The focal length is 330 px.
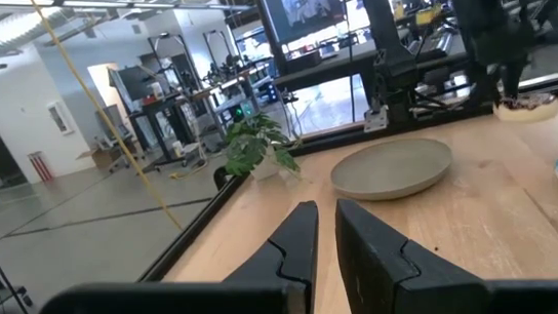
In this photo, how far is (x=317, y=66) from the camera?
1.205 m

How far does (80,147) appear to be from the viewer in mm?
5165

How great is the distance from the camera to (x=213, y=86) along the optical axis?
165.24 inches

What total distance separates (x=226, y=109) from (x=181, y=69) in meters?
0.865

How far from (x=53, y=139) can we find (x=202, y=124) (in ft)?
8.183

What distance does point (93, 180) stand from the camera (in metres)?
4.688

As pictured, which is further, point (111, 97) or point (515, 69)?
point (111, 97)

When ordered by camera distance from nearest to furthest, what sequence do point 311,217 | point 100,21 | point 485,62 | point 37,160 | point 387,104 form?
point 311,217
point 485,62
point 387,104
point 100,21
point 37,160

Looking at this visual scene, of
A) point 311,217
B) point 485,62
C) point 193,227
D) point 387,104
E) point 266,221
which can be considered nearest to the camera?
point 311,217

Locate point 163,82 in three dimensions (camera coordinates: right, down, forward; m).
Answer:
(-1.490, -0.964, 4.336)

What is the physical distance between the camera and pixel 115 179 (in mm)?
4704

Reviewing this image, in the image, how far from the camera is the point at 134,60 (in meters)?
4.962

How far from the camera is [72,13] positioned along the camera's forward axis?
458.7 cm

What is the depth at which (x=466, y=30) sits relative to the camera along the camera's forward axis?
428 millimetres

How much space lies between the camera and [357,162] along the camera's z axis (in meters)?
0.602

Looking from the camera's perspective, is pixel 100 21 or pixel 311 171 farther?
pixel 100 21

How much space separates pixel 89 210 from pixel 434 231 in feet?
13.366

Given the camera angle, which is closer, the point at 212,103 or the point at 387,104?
the point at 387,104

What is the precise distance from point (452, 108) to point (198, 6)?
191.70 inches

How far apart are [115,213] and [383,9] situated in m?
3.398

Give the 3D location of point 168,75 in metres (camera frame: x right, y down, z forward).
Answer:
(-1.469, -1.090, 4.467)

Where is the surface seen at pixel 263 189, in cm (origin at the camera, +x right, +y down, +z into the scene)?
(-3.2, 6.6, 68.3)

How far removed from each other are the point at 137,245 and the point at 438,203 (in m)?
2.531
